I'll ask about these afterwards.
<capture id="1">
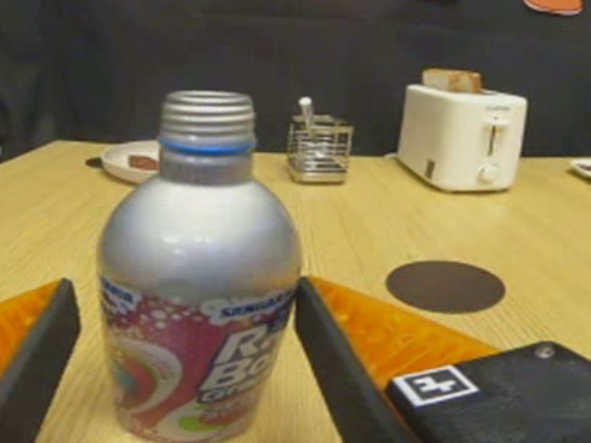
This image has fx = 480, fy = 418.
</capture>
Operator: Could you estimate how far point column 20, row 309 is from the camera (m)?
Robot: 0.121 m
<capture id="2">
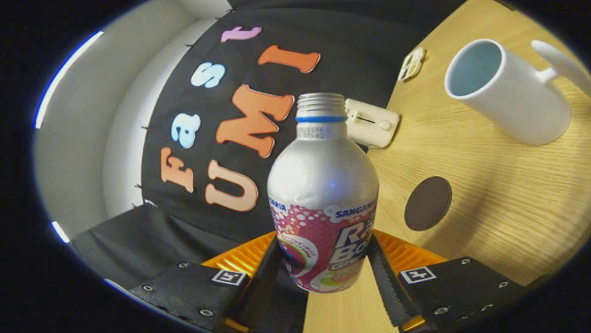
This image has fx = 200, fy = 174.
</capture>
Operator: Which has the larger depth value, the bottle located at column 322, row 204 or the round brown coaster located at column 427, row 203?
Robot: The round brown coaster
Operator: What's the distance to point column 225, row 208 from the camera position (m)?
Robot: 1.006 m
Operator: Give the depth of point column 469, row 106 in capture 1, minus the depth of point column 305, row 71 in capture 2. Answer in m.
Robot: -0.162 m
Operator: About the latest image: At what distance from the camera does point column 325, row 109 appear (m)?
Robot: 0.096 m
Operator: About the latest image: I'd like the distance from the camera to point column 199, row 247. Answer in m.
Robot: 1.004 m
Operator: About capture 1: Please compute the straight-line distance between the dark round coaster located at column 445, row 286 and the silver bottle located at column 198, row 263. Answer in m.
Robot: 0.289 m
